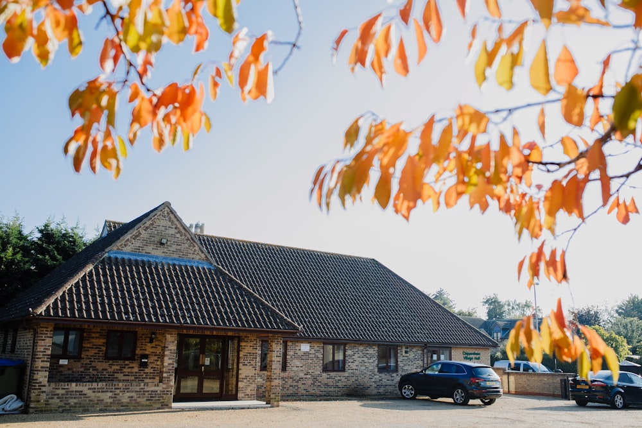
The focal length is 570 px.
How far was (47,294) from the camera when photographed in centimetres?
1703

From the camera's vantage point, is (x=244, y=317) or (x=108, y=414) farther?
(x=244, y=317)

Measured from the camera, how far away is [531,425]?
17156 mm

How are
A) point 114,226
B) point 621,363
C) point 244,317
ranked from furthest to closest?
point 621,363
point 114,226
point 244,317

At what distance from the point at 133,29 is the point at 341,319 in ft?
79.6

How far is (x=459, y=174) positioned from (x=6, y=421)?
50.0 feet

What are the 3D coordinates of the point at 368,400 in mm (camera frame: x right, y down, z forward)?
(2014, 7839, 23984)

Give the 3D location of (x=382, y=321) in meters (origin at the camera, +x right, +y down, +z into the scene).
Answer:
(2.94, 5.17, 27.31)

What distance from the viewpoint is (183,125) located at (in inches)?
128

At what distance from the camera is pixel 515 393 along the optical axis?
3192 centimetres

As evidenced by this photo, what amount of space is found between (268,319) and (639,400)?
16167 millimetres

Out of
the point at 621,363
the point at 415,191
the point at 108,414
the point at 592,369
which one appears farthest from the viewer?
the point at 621,363

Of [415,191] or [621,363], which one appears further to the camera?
[621,363]

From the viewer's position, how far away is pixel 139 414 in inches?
638

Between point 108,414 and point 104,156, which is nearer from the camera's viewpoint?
point 104,156

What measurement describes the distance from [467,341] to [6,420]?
70.4 ft

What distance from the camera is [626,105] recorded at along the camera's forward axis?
2016 mm

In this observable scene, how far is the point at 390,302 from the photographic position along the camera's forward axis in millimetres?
29500

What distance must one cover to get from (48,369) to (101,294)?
2.55m

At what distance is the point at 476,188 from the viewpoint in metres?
2.37

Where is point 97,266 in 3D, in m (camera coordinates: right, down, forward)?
(-7.26, 1.71, 18.55)

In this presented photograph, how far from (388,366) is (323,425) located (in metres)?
11.4

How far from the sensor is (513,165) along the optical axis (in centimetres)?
250
